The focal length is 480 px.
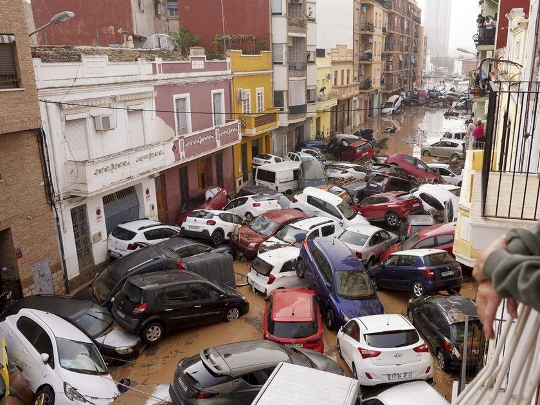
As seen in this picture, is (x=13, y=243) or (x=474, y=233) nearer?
(x=474, y=233)

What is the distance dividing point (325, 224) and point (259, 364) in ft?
30.2

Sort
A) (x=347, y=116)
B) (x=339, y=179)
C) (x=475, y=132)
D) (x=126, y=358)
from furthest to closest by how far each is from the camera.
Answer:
(x=347, y=116)
(x=339, y=179)
(x=475, y=132)
(x=126, y=358)

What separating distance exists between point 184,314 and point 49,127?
7.40 meters

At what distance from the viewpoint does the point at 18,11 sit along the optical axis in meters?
13.0

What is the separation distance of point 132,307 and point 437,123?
159 ft

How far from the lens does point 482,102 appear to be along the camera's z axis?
30324 mm

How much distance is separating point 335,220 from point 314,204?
246 cm

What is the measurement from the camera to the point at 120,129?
1831 cm

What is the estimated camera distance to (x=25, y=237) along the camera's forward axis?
13993mm

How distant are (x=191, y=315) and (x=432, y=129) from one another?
42.5 m

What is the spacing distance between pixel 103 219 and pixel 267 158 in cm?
1308

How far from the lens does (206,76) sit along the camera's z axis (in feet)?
77.6

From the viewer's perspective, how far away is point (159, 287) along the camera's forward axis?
1126 centimetres

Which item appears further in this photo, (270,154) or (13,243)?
(270,154)

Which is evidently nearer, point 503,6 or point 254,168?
point 503,6

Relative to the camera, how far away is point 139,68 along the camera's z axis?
18.9 metres

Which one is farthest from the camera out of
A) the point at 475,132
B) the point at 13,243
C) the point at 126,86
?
the point at 475,132

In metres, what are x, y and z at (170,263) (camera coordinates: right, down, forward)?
(-2.69, 1.64, 13.18)

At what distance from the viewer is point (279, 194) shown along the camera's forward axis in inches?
852

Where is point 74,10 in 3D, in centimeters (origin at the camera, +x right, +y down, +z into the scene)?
(-1123, -1110, 2856)

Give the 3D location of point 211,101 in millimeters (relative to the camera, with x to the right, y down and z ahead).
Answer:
(-2902, -5064, 24402)

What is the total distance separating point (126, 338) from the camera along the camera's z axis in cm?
1107
